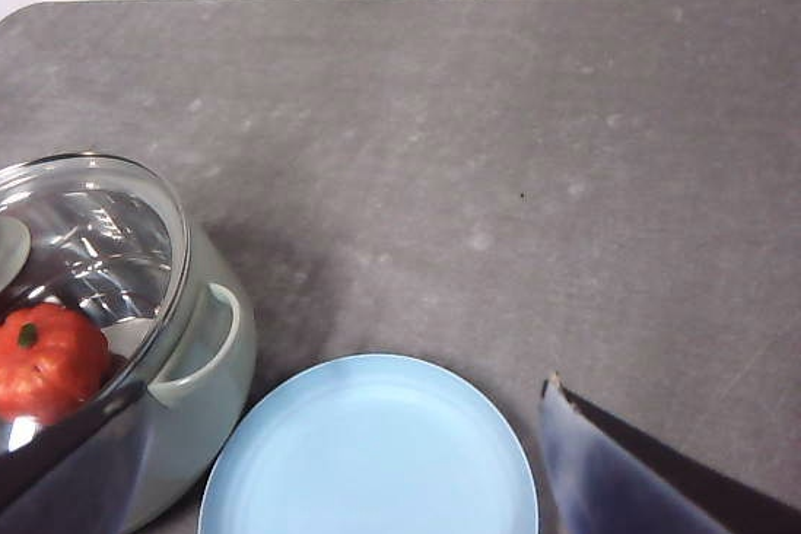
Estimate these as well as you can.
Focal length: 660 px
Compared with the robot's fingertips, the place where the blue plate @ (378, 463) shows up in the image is lower.
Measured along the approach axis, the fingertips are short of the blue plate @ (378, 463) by 22.9 centimetres.
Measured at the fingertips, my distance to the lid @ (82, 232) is 39.2 centimetres.
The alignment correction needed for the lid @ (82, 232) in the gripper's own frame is 18.8 centimetres left and 7.3 centimetres down.
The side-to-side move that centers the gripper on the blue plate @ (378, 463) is 2.1 centimetres right.
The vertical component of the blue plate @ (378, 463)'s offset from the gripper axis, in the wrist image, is 19.3 centimetres down.
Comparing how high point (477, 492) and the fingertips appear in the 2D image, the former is lower.
